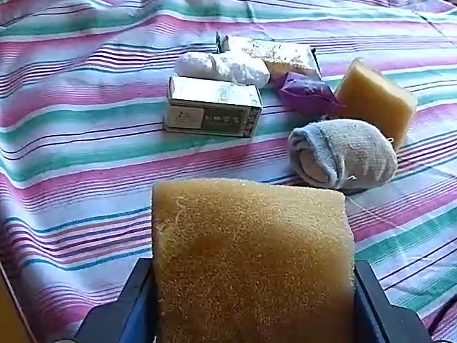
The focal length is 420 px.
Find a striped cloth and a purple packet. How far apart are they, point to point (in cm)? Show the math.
Striped cloth: at (49, 80), depth ≈ 32.1 cm
Purple packet: at (305, 95), depth ≈ 34.8 cm
Offset in the image plane ≈ 21.5 cm
Depth offset = 34.8 - 32.1 = 2.7 cm
Distance = √(offset in the image plane² + depth offset²) = √(21.5² + 2.7²) = 21.7 cm
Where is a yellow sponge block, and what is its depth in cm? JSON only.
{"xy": [252, 263], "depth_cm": 10.6}
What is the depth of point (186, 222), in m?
0.11
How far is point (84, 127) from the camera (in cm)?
30.1
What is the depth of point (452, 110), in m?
0.46
